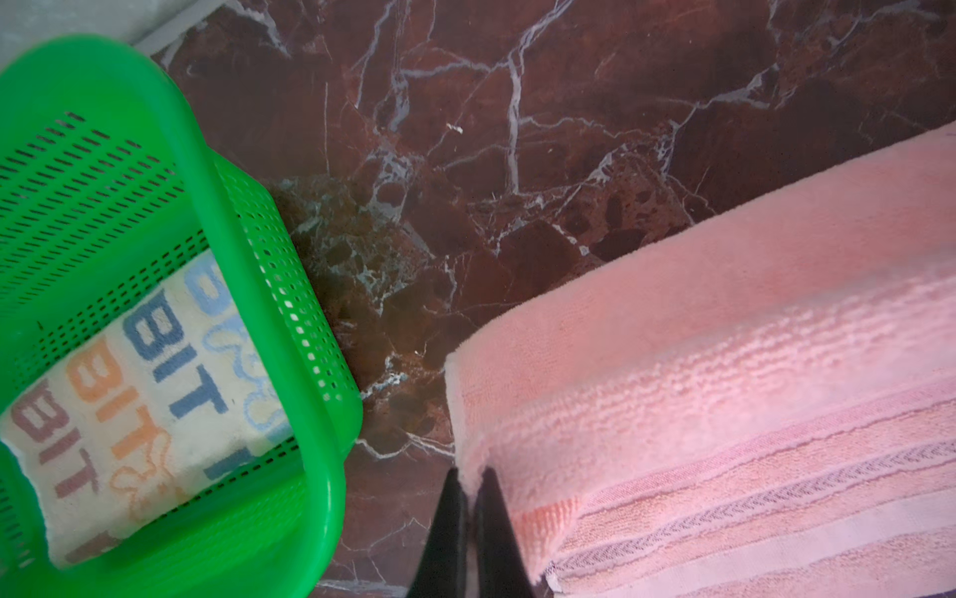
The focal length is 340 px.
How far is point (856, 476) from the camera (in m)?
0.187
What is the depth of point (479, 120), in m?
0.218
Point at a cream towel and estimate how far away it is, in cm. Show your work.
Pixel: (145, 394)
Edges: (89, 339), (189, 500)
Size in pixels = sqrt((189 - 89)**2 + (500 - 339)**2) = 190 px
Physical size ~ 13.1 cm
Depth = focal length * physical size / size in pixels = 340 * 13.1 / 190 = 23.4 cm
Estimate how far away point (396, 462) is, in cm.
23.6
